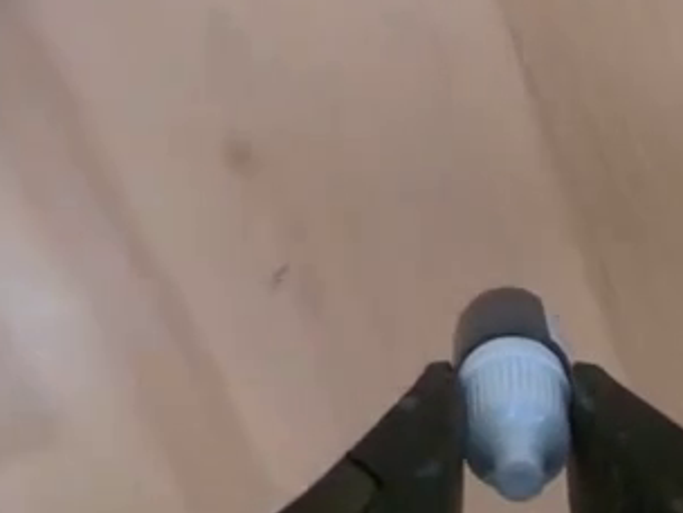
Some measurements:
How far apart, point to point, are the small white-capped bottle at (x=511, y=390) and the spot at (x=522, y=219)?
Around 7.4 centimeters.
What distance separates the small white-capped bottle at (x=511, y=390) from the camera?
Depth: 9.3 centimeters.
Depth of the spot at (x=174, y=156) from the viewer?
Depth: 17.7 centimeters.
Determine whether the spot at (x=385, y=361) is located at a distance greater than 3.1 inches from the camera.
yes
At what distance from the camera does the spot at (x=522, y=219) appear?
Maybe 16.0 centimeters.
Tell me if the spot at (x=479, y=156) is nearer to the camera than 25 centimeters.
yes
